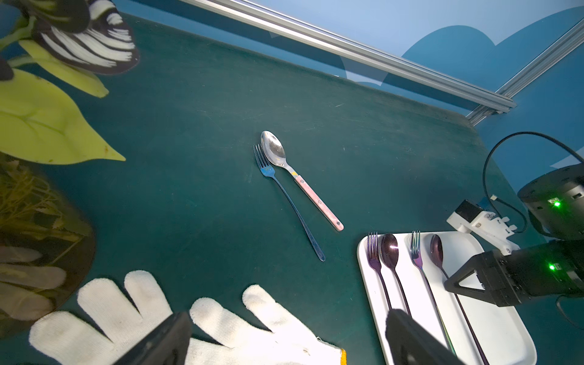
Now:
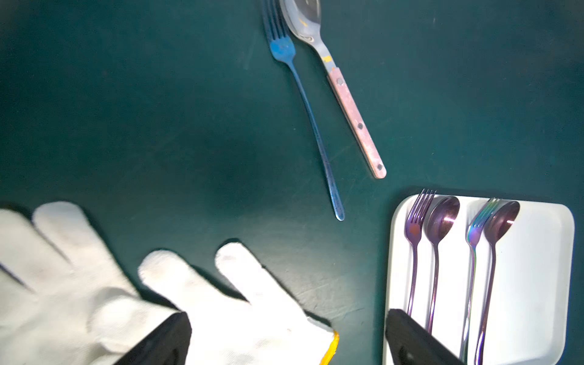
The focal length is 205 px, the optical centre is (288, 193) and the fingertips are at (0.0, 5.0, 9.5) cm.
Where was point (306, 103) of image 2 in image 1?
[286, 194]
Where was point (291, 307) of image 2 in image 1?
[304, 332]
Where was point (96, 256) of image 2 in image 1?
[160, 305]
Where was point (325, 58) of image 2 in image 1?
[292, 172]
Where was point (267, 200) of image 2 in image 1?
[271, 254]
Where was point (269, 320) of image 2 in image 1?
[289, 345]
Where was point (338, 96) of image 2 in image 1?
[303, 188]
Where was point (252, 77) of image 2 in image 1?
[253, 186]
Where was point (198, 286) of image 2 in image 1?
[233, 320]
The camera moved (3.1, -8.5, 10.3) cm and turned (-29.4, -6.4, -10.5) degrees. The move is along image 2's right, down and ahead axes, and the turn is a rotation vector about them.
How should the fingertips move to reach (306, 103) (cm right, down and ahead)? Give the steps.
In image 1: (286, 194)
Lens distortion: small, but non-square pixels can throw off triangulation
Estimated depth ≈ 20.8 cm
Right of the camera ≈ 1.8 cm
Down from the camera ≈ -8.6 cm
Offset = (right, down, depth) − fingertips = (1.8, -8.6, 20.8) − (0.0, 5.0, 9.5) = (1.8, -13.6, 11.3) cm
If I closed now, would that point be between the fingertips? no
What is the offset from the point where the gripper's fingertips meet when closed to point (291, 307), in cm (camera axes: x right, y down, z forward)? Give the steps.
In image 1: (304, 332)
Lens distortion: small
Without the rotation = (304, 332) rotated by (29.4, 6.4, 10.5) degrees = (310, 213)
Parallax in y = 213 − 307 = -94 px
Pixels from centre = 213 − 193 = 20 px
Depth = (focal length × move down − pixels from centre × move ahead) ÷ parallax = (205 × (-8.5) − 20 × 10.3) ÷ (-94) = (-1742.5 − 206) ÷ (-94) = -1948.5 ÷ (-94) = 20.7 cm
Right of the camera ≈ 0.3 cm
Down from the camera ≈ 10.7 cm
Offset = (right, down, depth) − fingertips = (0.3, 10.7, 20.7) − (0.0, 5.0, 9.5) = (0.3, 5.7, 11.2) cm
If I closed now, would that point be between the fingertips? no
